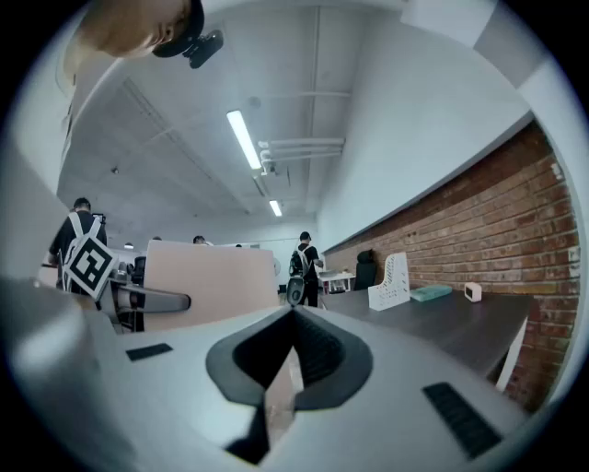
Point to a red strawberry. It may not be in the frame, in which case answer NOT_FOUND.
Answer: NOT_FOUND
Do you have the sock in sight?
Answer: no
